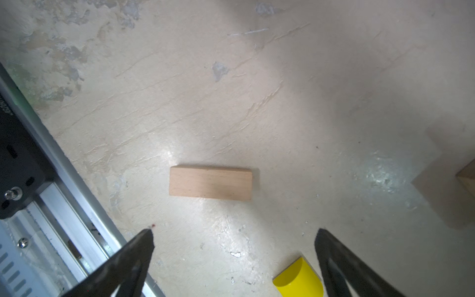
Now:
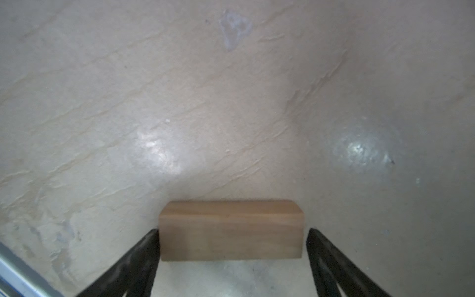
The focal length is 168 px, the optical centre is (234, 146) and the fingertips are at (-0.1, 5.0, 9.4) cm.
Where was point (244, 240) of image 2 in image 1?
[216, 184]
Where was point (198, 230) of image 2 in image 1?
[190, 177]
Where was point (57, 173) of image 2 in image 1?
[121, 146]
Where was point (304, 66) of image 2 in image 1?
[258, 89]
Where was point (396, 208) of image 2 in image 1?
[323, 179]
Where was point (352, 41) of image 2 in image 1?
[285, 76]
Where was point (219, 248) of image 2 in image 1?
[202, 189]
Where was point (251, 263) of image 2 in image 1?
[221, 201]
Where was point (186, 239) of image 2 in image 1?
[183, 183]
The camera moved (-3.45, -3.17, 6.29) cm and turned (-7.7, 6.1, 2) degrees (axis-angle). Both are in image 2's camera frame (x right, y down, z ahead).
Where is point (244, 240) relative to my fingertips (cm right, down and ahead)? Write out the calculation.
In image 1: (216, 184)
Lens distortion: small
Without the rotation = (216, 184) rotated by (7.7, -6.1, -2) degrees = (199, 162)
Disparity in y = 162 - 240 = -78 px
Pixels from centre = 162 - 146 = 16 px
Depth = (focal length · move down - pixels from centre · move ahead) / disparity = (168 · (-3.17) - 16 · 6.29) / (-78) = (-532.56 - 100.64) / (-78) = -633.2 / (-78) = 8.1 cm
Right of the camera ≈ 0.4 cm
Down from the camera ≈ 4.3 cm
From the fingertips = (right, down, depth) - fingertips = (0.4, 4.3, 8.1) - (-0.1, 5.0, 9.4) = (0.5, -0.7, -1.3) cm
Between the fingers? maybe
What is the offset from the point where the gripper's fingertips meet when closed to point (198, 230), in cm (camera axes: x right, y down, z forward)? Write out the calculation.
In image 1: (190, 177)
Lens distortion: small
Without the rotation = (190, 177) rotated by (7.7, -6.1, -2) degrees = (172, 157)
Disparity in y = 157 - 230 = -73 px
Pixels from centre = 157 - 146 = 11 px
Depth = (focal length · move down - pixels from centre · move ahead) / disparity = (168 · (-3.17) - 11 · 6.29) / (-73) = (-532.56 - 69.19) / (-73) = -601.75 / (-73) = 8.2 cm
Right of the camera ≈ -1.8 cm
Down from the camera ≈ 3.9 cm
From the fingertips = (right, down, depth) - fingertips = (-1.8, 3.9, 8.2) - (-0.1, 5.0, 9.4) = (-1.7, -1.1, -1.2) cm
Between the fingers? maybe
